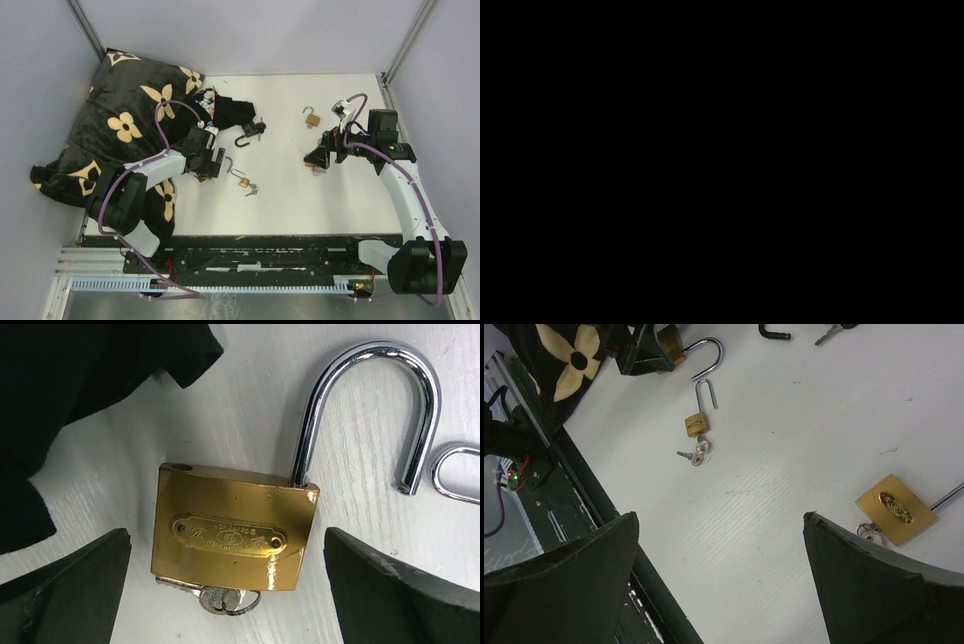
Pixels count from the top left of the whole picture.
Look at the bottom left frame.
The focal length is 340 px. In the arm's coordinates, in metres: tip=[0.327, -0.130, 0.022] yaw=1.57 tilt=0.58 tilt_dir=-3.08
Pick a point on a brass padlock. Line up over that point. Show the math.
Brass padlock: at (230, 539)
Going straight down, the gripper lands at: (225, 534)
Error right in the picture ≈ 0.002 m
Error up in the picture ≈ 0.000 m
Picture right, in the arm's axes = (cos(yaw), sin(yaw)) = (cos(1.57), sin(1.57)) = (0.001, 1.000)
Picture up, in the arm's axes = (-sin(yaw), cos(yaw)) = (-1.000, 0.001)
Move = error right × picture right + error up × picture up = 0.002 × (0.001, 1.000) + 0.000 × (-1.000, 0.001) = (0.000, 0.002) m
New position = tip + move = (0.327, -0.130) + (0.000, 0.002) = (0.327, -0.128) m
Distance to move = √(0.000² + 0.002²) = 0.002 m
Already lined up (within 0.02 m)? 0.002 < 0.02, so yes
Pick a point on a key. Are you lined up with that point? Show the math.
Key: at (225, 599)
Going straight down, the gripper lands at: (225, 534)
Error right in the picture ≈ -0.001 m
Error up in the picture ≈ -0.035 m
Picture right, in the arm's axes = (cos(yaw), sin(yaw)) = (cos(1.57), sin(1.57)) = (0.001, 1.000)
Picture up, in the arm's axes = (-sin(yaw), cos(yaw)) = (-1.000, 0.001)
Move = error right × picture right + error up × picture up = -0.001 × (0.001, 1.000) + (-0.035) × (-1.000, 0.001) = (0.035, -0.001) m
New position = tip + move = (0.327, -0.130) + (0.035, -0.001) = (0.362, -0.131) m
Distance to move = √(0.035² + (-0.001)²) = 0.035 m
Lined up (within 0.02 m)? 0.035 ≥ 0.02, so no
